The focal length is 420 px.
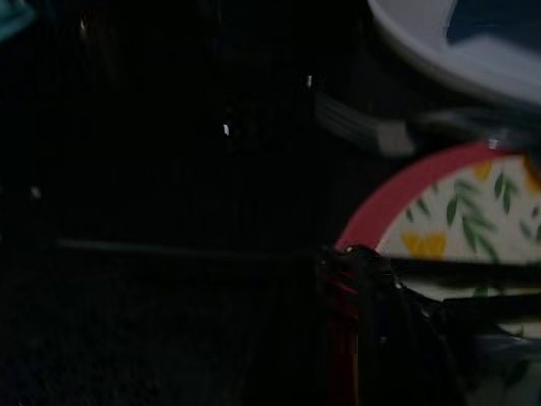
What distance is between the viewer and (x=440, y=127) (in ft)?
0.665

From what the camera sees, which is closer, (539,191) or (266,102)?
(539,191)

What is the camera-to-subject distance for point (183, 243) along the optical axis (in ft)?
0.566

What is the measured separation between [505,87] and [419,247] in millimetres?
131

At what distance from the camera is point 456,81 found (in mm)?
236

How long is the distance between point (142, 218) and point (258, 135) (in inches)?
2.89

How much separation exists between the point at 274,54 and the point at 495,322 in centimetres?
21.4

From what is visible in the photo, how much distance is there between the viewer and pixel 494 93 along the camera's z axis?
225 millimetres

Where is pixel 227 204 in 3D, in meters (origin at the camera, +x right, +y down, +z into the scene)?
(-0.019, 0.000, 0.187)

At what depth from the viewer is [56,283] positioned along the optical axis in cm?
16.1

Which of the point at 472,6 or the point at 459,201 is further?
the point at 472,6

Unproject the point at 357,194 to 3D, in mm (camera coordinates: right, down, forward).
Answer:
(40, -4, 189)

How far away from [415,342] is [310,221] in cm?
11.0

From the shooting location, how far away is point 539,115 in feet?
0.714

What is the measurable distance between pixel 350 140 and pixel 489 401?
0.131m

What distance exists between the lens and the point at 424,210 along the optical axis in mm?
162

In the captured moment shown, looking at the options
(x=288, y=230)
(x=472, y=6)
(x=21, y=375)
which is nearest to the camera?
(x=21, y=375)

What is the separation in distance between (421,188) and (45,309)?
5.95 inches

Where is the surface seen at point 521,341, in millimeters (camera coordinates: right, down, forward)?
(75, 41, 119)

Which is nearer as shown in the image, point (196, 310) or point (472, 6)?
point (196, 310)

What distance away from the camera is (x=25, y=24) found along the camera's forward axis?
288 millimetres

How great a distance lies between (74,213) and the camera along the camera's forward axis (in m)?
0.184

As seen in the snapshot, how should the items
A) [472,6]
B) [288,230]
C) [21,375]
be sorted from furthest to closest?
1. [472,6]
2. [288,230]
3. [21,375]
